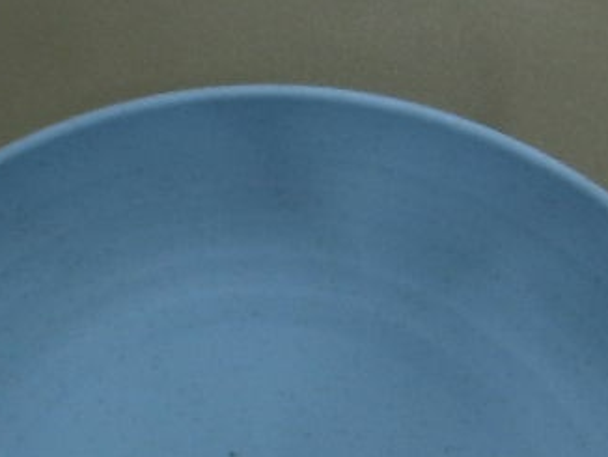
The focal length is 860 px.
Operator: What's the 3D distance the spot at pixel (x=545, y=27) to the spot at pixel (x=103, y=189), in centimetres? A rough figure will do.
Robot: 11 cm.
Operator: the depth at the spot at pixel (x=103, y=189), in centimetres? A rough figure will do.
Robot: 18 cm.
Operator: Which one's further back, the spot at pixel (x=386, y=150) or the spot at pixel (x=545, y=27)?
Robot: The spot at pixel (x=545, y=27).
